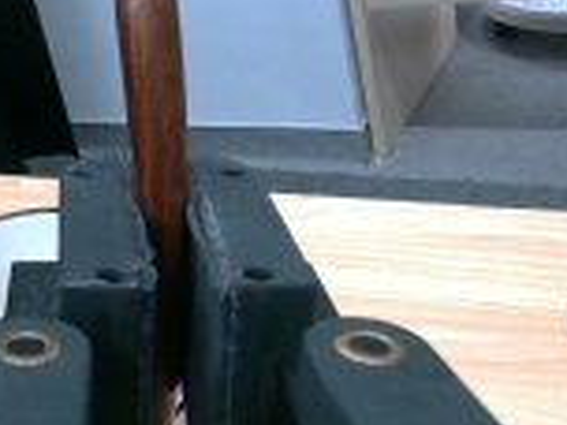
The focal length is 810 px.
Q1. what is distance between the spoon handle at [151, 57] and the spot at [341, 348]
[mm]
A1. The real-world distance between the spoon handle at [151, 57] and the spot at [341, 348] is approximately 37 millimetres.

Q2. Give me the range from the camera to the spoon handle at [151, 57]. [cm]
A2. From where the picture was taken, the spoon handle at [151, 57] is about 8.8 centimetres away.

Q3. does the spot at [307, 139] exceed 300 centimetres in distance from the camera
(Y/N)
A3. N

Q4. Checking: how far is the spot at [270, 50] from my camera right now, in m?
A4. The distance from the camera to the spot at [270, 50] is 1.668 metres.

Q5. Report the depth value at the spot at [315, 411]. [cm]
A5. The range from the camera to the spot at [315, 411] is 7.1 centimetres.

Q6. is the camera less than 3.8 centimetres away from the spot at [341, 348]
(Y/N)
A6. N

